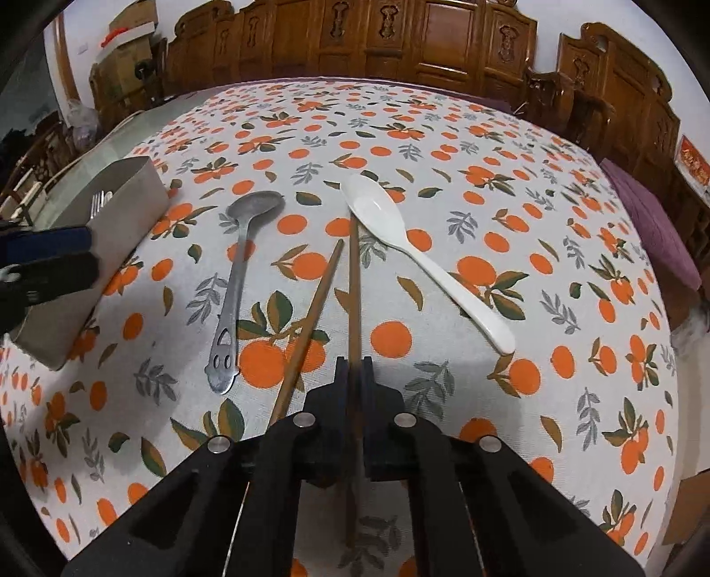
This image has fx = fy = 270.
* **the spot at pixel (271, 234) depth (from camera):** 0.18m
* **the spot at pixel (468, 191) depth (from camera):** 0.21m
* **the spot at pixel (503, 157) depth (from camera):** 0.26m
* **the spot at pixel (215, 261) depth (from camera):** 0.17m
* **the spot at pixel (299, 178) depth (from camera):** 0.22m
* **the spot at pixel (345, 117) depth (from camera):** 0.31m
